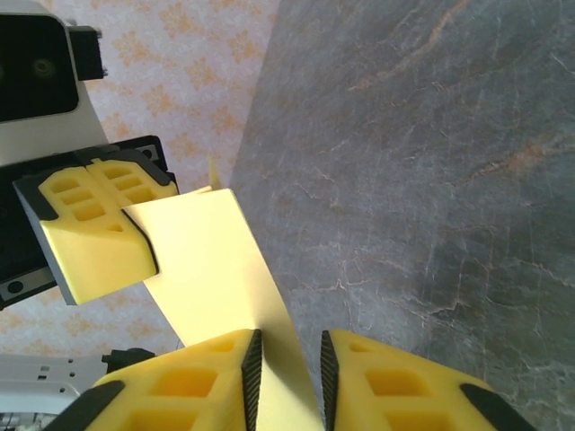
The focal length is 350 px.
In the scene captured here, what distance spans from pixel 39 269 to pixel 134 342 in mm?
695

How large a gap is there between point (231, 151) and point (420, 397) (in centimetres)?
68.1

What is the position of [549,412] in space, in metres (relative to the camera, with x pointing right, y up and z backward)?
(0.093, -0.072, -0.125)

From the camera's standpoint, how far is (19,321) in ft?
2.296

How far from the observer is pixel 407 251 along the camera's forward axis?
0.672ft

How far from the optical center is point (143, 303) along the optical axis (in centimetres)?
75.7

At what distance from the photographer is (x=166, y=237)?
4.36 inches

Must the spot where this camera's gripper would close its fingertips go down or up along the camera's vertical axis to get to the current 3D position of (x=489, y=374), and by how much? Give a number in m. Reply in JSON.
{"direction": "down", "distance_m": 0.033}

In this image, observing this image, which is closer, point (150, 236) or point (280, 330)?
point (280, 330)

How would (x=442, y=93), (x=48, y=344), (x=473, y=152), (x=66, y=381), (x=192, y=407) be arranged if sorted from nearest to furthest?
1. (x=192, y=407)
2. (x=473, y=152)
3. (x=442, y=93)
4. (x=66, y=381)
5. (x=48, y=344)

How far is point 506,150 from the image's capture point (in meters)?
0.160

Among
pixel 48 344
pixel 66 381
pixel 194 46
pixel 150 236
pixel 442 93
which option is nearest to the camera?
pixel 150 236

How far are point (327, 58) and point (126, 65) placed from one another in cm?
41.4

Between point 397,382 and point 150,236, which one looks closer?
point 397,382

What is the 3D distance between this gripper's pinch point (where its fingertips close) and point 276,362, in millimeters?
7

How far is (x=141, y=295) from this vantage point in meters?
0.751

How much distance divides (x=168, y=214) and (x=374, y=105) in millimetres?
209

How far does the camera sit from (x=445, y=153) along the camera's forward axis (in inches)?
7.61

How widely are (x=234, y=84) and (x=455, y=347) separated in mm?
614

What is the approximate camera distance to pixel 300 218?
0.350 meters

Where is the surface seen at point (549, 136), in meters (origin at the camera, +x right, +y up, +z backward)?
(0.107, 0.031, -0.143)

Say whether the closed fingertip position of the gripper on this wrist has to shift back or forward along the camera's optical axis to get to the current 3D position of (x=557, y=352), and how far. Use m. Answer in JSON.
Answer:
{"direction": "forward", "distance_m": 0.033}

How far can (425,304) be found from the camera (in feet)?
0.608

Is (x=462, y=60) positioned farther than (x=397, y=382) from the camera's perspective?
Yes

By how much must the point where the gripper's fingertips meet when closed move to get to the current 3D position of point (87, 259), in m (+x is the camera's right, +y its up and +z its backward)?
(-0.072, 0.019, -0.029)

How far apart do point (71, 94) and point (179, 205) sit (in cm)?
10.9

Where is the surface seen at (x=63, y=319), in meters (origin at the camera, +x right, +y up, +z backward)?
(-0.472, -0.221, -0.721)
